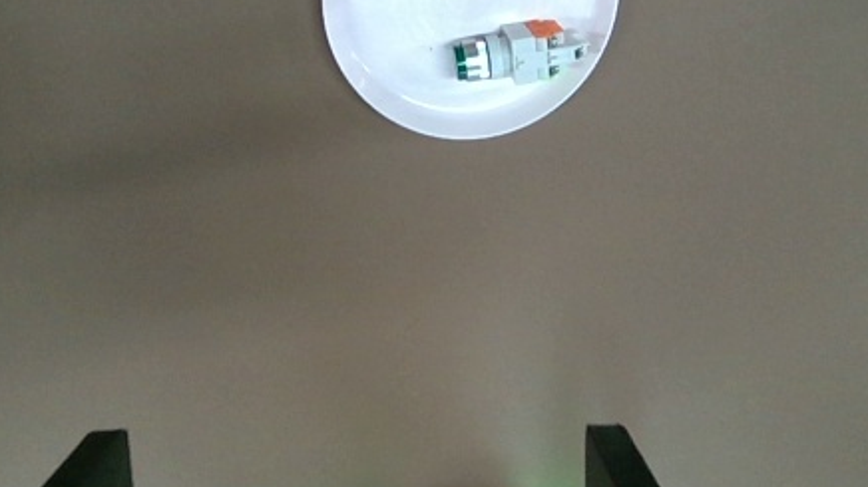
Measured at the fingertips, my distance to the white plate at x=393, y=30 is 35.9 centimeters.
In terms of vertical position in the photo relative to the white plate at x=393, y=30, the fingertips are further down.
